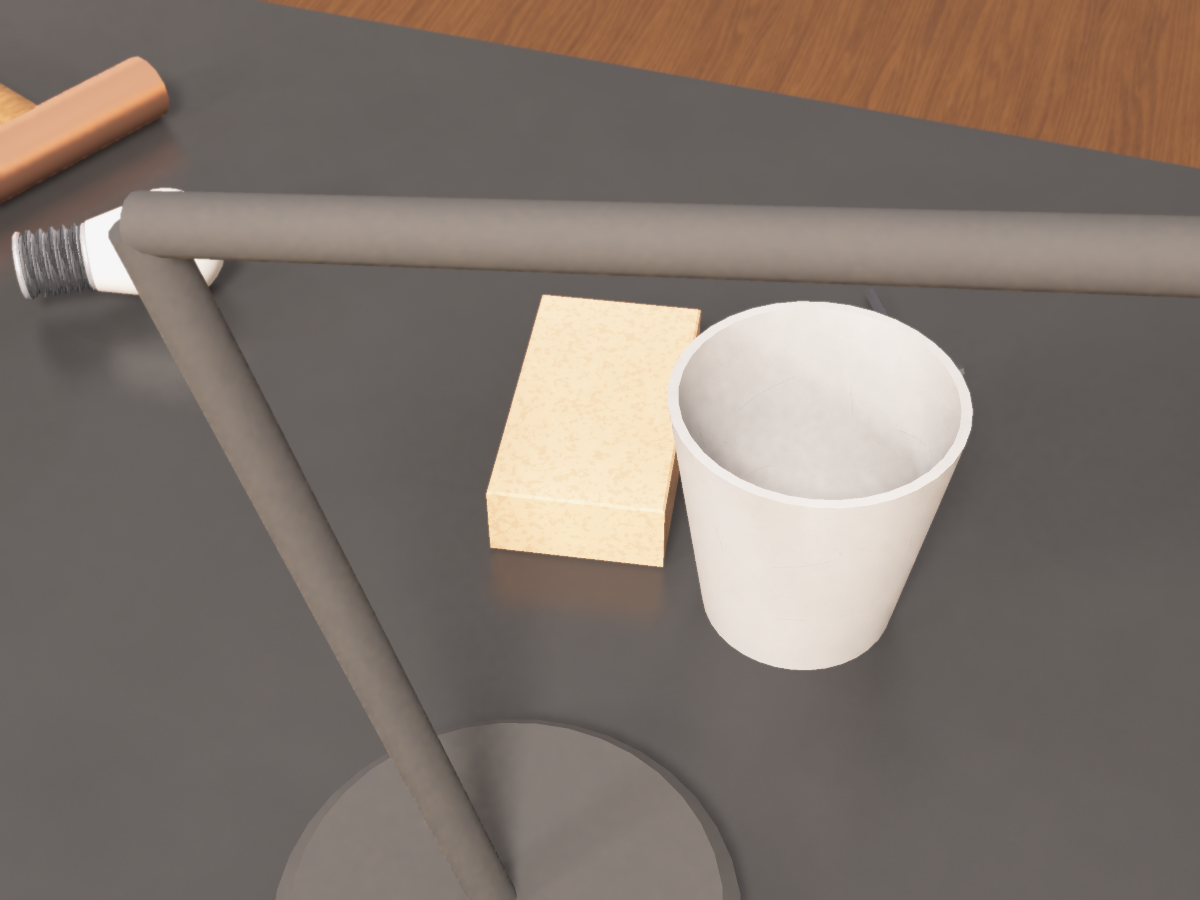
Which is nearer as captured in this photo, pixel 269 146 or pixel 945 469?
pixel 945 469

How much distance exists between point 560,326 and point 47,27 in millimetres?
345

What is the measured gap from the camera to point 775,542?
1.517 feet

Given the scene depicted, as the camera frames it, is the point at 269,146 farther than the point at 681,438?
Yes

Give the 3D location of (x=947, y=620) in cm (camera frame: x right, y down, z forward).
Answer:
(10.8, 5.3, 52.7)

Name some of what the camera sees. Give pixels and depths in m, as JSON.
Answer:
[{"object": "cup", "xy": [816, 440], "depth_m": 0.531}]

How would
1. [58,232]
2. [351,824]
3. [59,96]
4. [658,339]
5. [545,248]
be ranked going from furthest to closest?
[59,96]
[58,232]
[658,339]
[351,824]
[545,248]

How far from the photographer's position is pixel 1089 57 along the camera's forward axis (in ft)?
6.978

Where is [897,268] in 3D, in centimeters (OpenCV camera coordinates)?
(4.5, -2.8, 25.9)

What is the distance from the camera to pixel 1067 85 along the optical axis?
6.831 feet

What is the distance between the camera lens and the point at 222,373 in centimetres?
32.2

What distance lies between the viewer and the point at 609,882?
0.442 metres

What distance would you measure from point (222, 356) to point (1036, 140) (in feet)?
1.574

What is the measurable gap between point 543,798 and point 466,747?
0.028 metres

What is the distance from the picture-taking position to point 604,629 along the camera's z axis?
1.723 feet

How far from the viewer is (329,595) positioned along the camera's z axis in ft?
1.180

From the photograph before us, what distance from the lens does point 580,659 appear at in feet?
1.696

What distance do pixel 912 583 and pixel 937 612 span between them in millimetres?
14
